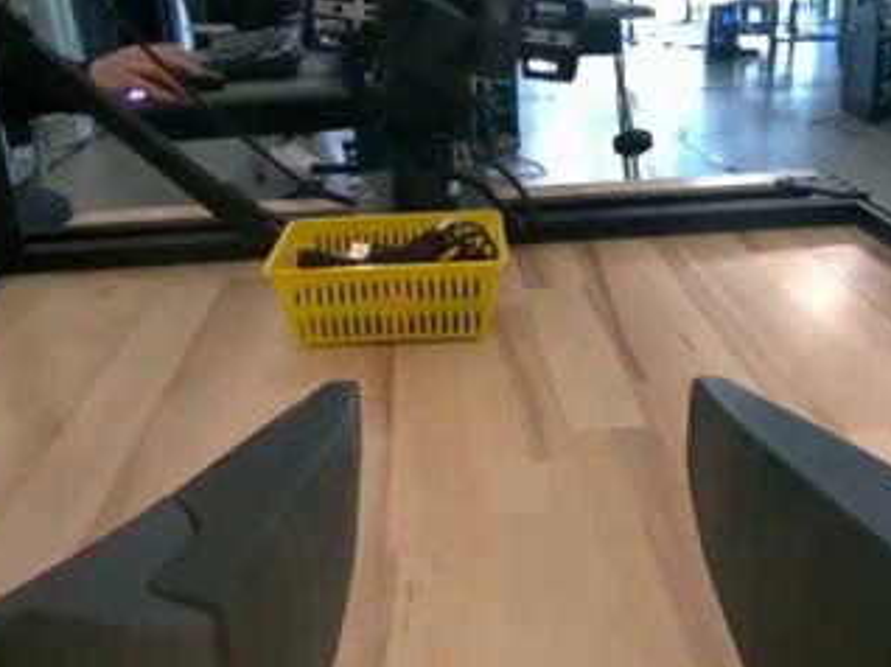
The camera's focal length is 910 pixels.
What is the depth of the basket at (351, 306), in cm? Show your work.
Actual size ~ 14.1 cm
Edges: (273, 285), (500, 272)
Size in the image = sqrt((500 - 273)**2 + (285 - 272)**2) = 227 px
Depth = focal length * actual size / size in the image = 910 * 14.1 / 227 = 56.5 cm
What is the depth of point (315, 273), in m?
0.565
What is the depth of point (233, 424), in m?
0.504
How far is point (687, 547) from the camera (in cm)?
38.2
